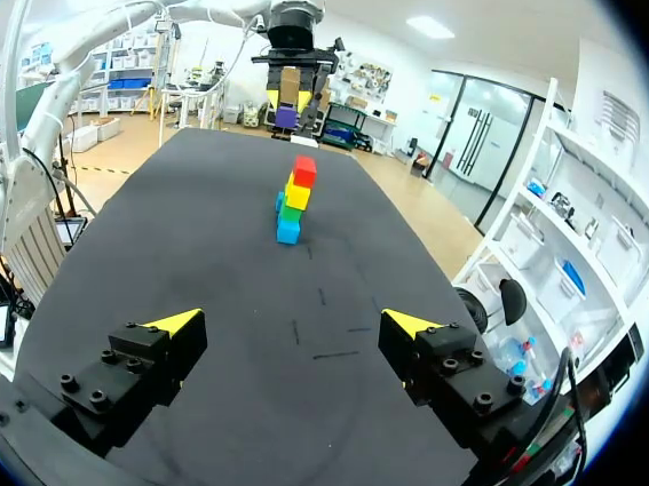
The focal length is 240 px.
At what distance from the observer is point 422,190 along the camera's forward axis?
3.57 meters

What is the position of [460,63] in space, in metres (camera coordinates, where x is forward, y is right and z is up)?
(3.050, 2.676, 3.266)

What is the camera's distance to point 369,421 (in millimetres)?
202

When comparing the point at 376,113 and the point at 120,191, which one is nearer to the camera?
the point at 120,191

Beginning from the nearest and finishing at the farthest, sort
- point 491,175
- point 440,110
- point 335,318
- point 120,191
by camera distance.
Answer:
1. point 335,318
2. point 120,191
3. point 491,175
4. point 440,110

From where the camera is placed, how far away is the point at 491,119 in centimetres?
277.9

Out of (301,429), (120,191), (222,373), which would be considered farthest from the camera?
(120,191)

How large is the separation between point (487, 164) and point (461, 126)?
912 millimetres

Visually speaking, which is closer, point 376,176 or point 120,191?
point 120,191

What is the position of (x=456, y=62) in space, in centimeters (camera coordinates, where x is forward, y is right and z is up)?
(313.7, 264.1, 335.6)

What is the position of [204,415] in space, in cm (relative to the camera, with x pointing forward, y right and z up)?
(15.9, -10.4, -16.2)

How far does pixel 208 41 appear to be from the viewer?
2778mm

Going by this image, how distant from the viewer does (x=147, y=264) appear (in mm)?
261

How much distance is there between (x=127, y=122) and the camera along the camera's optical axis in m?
2.64

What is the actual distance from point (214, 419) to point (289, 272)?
0.731 ft

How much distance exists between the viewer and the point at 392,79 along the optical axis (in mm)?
3796

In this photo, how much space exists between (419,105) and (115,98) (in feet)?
20.34

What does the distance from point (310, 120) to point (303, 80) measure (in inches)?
98.02

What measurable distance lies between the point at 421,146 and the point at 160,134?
177.86 inches

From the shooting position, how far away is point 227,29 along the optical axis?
2.71 meters

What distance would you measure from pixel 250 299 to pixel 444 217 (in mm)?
3204

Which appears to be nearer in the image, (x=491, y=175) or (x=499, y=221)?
(x=499, y=221)

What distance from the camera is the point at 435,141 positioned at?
4018 mm
